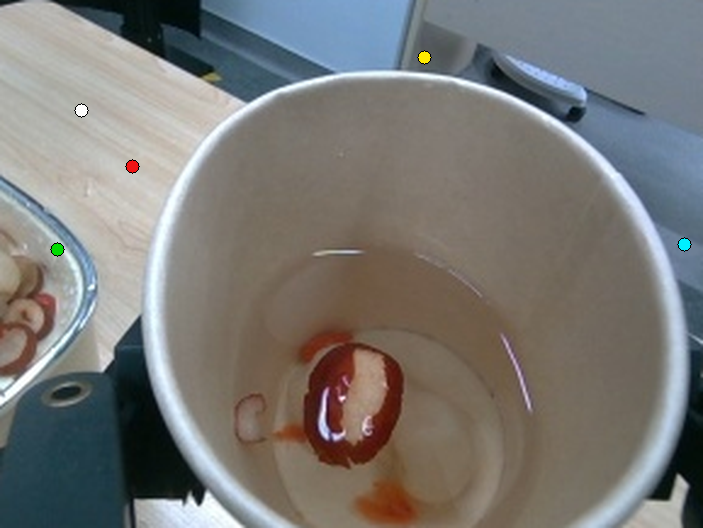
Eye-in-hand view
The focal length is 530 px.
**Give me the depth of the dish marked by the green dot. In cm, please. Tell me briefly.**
Estimated at 18.9 centimetres.

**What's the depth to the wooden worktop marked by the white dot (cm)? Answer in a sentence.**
It's roughly 45.5 centimetres from the lens.

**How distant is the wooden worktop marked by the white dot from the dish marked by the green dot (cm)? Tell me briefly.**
Approximately 32.3 centimetres.

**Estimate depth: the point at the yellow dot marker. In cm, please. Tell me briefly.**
Approximately 162.3 centimetres.

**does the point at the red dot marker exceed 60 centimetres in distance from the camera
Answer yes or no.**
no

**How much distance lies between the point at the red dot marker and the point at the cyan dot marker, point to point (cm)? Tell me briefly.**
Best guess: 155.0 centimetres.

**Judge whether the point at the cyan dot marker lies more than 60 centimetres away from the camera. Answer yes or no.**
yes

